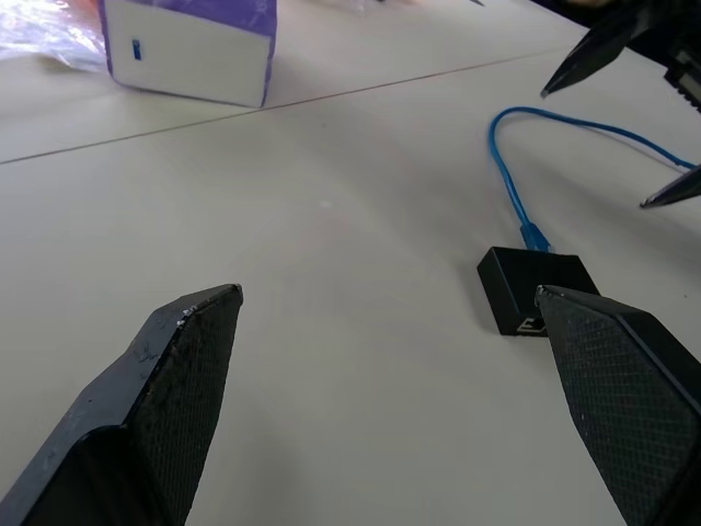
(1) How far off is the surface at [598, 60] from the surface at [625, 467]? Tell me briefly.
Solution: Best guess: 26.5 cm.
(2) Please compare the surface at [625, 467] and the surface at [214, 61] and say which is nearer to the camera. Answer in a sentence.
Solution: The surface at [625, 467] is the nearer one.
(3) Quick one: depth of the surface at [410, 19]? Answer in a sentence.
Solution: Its depth is about 48.7 cm.
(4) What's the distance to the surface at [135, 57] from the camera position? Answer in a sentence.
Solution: The camera is 24.9 cm from the surface at [135, 57].
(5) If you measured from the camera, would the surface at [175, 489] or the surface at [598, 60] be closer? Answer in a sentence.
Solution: It looks like the surface at [175, 489] is nearer.
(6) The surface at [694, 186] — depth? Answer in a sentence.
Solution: I'd say 24.7 cm.
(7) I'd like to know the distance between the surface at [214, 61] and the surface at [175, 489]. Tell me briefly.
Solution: approx 25.4 cm
